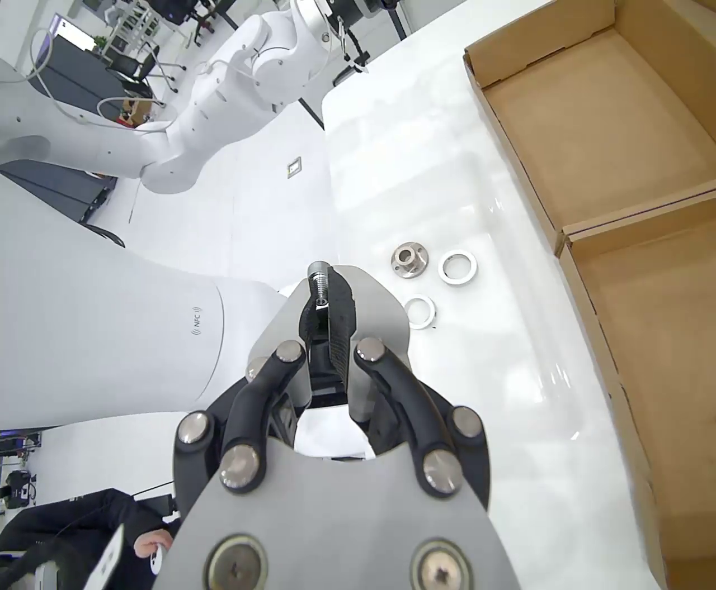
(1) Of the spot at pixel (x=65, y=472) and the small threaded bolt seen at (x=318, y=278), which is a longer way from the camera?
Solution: the spot at pixel (x=65, y=472)
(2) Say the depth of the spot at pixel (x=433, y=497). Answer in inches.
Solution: 2.1 inches
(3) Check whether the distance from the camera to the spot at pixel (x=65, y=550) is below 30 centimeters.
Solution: no
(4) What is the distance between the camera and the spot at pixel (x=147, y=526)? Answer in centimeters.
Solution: 72.2 centimeters
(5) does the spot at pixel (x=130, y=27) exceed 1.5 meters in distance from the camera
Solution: yes
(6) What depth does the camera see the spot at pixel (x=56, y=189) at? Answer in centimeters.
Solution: 336.5 centimeters
